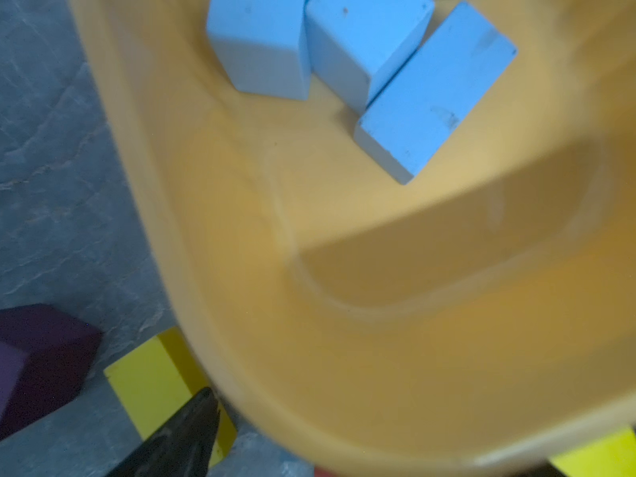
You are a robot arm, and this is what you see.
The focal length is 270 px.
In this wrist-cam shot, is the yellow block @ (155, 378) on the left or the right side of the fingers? Left
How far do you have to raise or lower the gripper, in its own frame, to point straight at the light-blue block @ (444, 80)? Up 93 mm
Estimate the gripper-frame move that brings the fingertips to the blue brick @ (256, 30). Left 24 mm, up 105 mm and forward 40 mm
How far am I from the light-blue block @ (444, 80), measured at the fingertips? 113 mm
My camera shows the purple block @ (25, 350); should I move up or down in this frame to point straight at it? Up
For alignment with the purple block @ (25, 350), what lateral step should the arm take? Left 98 mm
